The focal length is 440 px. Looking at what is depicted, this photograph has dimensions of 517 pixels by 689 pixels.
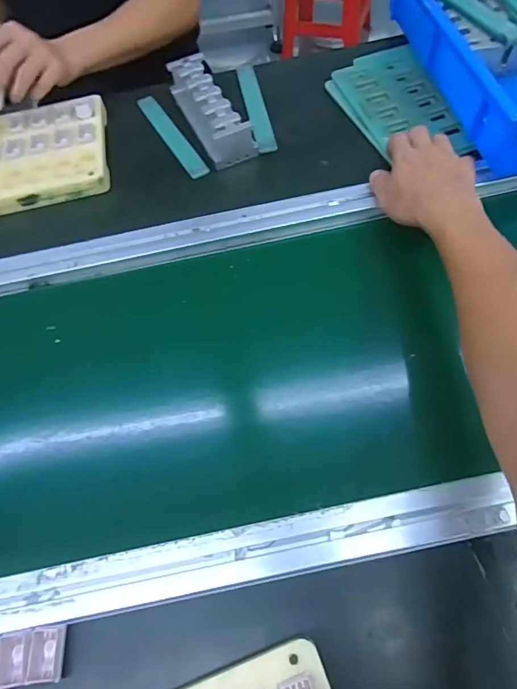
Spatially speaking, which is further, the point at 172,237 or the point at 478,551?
the point at 172,237

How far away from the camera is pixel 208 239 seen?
52.6 centimetres

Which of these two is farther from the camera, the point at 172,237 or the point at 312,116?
the point at 312,116

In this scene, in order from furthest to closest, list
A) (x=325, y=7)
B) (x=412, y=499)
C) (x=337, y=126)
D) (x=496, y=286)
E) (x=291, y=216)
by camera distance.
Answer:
(x=325, y=7) → (x=337, y=126) → (x=291, y=216) → (x=412, y=499) → (x=496, y=286)

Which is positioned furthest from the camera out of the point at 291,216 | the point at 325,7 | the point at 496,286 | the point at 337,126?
the point at 325,7

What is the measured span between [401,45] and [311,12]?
1.824 metres

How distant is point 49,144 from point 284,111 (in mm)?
318

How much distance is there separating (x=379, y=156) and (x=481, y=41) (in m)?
0.191

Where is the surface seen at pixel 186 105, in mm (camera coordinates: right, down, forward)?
(-101, -332, 618)

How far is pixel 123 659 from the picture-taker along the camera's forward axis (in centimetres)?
32.1

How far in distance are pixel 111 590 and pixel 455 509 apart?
27.5 cm

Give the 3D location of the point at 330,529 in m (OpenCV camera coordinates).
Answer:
(0.057, 0.146, 0.350)

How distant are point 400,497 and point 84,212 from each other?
49.2cm

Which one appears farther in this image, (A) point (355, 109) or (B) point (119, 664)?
(A) point (355, 109)

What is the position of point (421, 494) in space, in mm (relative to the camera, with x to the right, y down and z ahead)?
(130, 120, 355)

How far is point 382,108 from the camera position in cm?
58.9

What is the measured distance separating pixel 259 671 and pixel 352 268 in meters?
0.394

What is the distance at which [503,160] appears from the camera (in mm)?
496

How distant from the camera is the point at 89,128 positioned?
1.953 feet

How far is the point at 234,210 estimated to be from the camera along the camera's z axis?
53.3 centimetres

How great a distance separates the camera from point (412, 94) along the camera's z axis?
0.600 meters

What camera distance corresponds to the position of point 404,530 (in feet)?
1.143

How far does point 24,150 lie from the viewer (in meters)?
0.590
